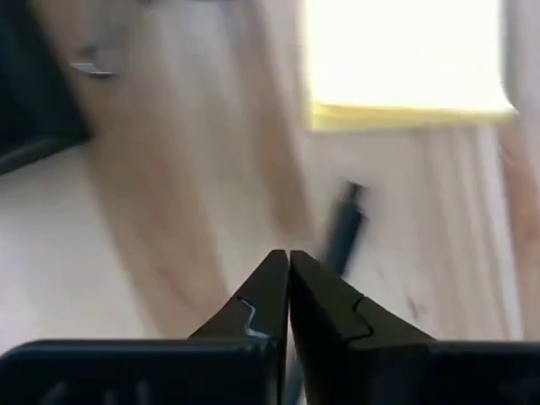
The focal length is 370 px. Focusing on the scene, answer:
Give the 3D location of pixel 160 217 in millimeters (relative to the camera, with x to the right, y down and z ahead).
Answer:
(-48, 7, 158)

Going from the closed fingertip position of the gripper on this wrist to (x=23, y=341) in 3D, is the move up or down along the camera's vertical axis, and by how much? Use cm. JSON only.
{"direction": "down", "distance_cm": 4.3}

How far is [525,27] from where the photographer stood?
15.7cm

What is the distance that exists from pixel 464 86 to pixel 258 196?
0.100 m

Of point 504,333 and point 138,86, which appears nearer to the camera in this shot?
point 138,86

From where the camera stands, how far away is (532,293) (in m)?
0.178

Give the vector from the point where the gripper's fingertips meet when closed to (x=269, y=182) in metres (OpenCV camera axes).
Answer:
(-0.008, -0.029, 0.049)

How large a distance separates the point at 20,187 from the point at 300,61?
0.129m

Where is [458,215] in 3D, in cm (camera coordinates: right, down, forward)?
(8.6, 0.6, 16.8)

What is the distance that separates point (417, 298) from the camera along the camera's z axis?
173 mm

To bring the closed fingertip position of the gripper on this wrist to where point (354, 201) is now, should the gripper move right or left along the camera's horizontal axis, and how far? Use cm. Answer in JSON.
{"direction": "right", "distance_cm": 3.0}

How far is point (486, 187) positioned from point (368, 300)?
0.412ft

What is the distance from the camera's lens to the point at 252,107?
15.4 cm

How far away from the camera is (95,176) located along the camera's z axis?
15.2 cm

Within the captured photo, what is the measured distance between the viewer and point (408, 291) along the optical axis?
0.172 m

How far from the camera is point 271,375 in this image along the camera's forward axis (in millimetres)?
35

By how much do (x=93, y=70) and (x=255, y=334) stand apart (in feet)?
0.439

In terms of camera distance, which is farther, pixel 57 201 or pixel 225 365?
pixel 57 201

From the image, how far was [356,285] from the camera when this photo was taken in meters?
0.170

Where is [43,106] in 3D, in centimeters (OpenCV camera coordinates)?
(-8.7, -3.7, 13.6)

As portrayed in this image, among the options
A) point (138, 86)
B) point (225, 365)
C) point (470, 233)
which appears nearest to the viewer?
point (225, 365)

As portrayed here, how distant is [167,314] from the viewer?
165 millimetres

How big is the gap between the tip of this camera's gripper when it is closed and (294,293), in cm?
2.3

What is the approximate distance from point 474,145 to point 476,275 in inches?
2.40

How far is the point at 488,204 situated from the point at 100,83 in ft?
0.584

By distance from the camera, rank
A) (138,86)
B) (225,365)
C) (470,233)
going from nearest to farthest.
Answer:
1. (225,365)
2. (138,86)
3. (470,233)

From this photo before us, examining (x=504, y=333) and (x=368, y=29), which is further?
(x=504, y=333)
